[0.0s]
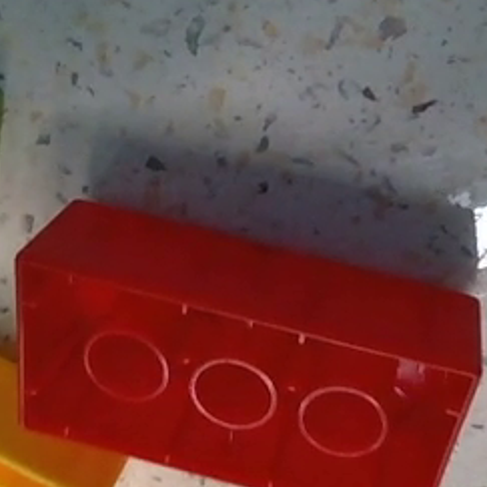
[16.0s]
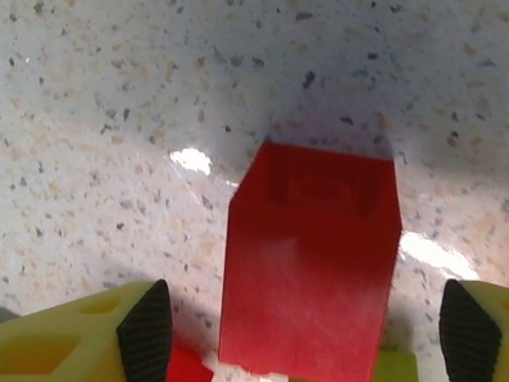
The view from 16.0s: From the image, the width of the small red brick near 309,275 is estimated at 1.2 inches.
